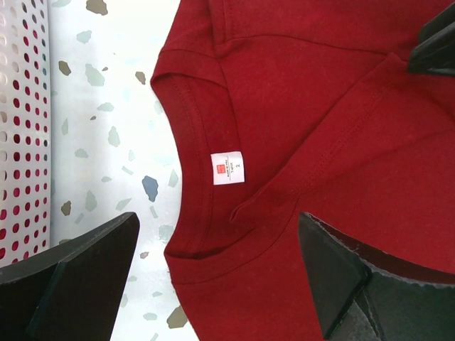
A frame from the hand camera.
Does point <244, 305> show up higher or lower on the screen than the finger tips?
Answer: lower
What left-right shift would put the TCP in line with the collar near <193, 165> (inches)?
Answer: left: 0.9 inches
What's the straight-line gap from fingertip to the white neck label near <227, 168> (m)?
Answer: around 0.079 metres
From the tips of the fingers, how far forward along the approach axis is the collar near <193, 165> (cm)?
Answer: around 7.4 centimetres
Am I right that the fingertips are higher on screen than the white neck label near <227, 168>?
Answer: no
